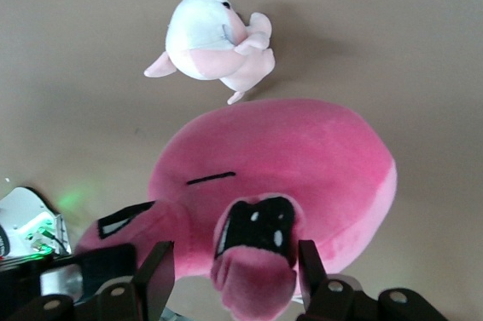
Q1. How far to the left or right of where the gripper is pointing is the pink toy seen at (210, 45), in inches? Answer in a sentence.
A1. The left-right offset of the pink toy seen at (210, 45) with respect to the end effector is 1.6 in left.

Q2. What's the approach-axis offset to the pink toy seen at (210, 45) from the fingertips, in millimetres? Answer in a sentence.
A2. The forward distance from the fingertips along the approach axis to the pink toy seen at (210, 45) is 239 mm.

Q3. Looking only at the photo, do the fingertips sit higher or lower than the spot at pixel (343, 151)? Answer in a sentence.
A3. The fingertips are lower in the photo.

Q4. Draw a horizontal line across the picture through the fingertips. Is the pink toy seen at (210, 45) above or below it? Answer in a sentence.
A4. The pink toy seen at (210, 45) appears above the fingertips in the picture.

